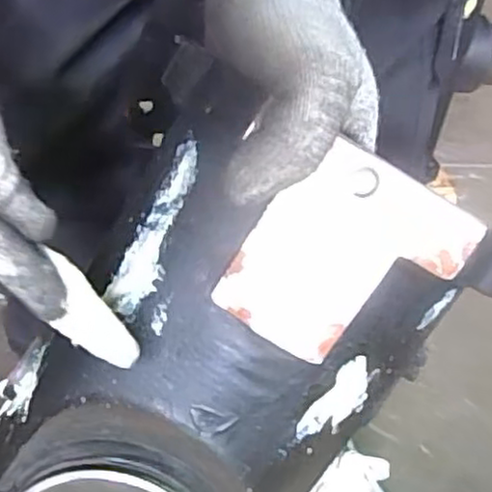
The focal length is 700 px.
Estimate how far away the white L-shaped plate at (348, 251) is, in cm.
28.0
